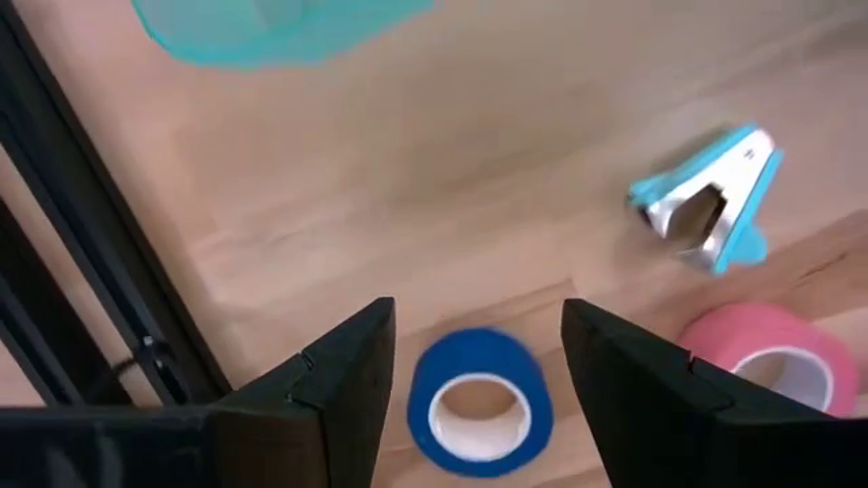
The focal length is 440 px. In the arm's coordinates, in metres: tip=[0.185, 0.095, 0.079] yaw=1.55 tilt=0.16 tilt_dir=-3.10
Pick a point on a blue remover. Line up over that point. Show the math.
Blue remover: pixel (738, 171)
Where the gripper would land: (463, 255)
Error right in the image ≈ 0.103 m
Error up in the image ≈ 0.037 m
Image right, in the arm's axes = (cos(yaw), sin(yaw)) = (cos(1.55), sin(1.55)) = (0.021, 1.000)
Image up, in the arm's axes = (-sin(yaw), cos(yaw)) = (-1.000, 0.021)
Move = error right · image right + error up · image up = 0.103 · (0.021, 1.000) + 0.037 · (-1.000, 0.021) = (-0.035, 0.104) m
New position = tip + move = (0.185, 0.095) + (-0.035, 0.104) = (0.150, 0.199) m
Length of the move = √((-0.035)² + 0.104²) = 0.110 m
Lined up before the move (within 0.02 m)? 0.110 ≥ 0.02, so no
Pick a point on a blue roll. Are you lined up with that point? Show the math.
Blue roll: pixel (478, 404)
Where the gripper would land: (463, 255)
Error right in the image ≈ 0.009 m
Error up in the image ≈ -0.076 m
Image right, in the arm's axes = (cos(yaw), sin(yaw)) = (cos(1.55), sin(1.55)) = (0.021, 1.000)
Image up, in the arm's axes = (-sin(yaw), cos(yaw)) = (-1.000, 0.021)
Move = error right · image right + error up · image up = 0.009 · (0.021, 1.000) + (-0.076) · (-1.000, 0.021) = (0.076, 0.007) m
New position = tip + move = (0.185, 0.095) + (0.076, 0.007) = (0.261, 0.102) m
Length of the move = √(0.076² + 0.007²) = 0.076 m
Lined up (within 0.02 m)? 0.076 ≥ 0.02, so no
